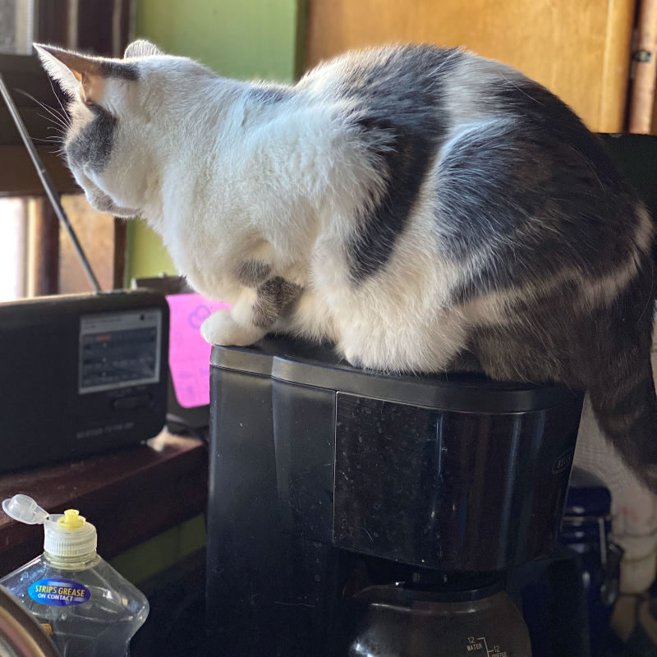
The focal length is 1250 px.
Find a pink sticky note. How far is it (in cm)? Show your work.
Pixel: (190, 347)
Edge pixels: (190, 294), (190, 407)
Size in pixels = 407 - 294 = 113 px
Real size ≈ 8.1 cm
Depth = focal length * real size / size in pixels = 1250 * 8.1 / 113 = 89.6 cm
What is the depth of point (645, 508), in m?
0.87
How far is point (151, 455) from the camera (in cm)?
81.2
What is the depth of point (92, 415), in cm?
77.3
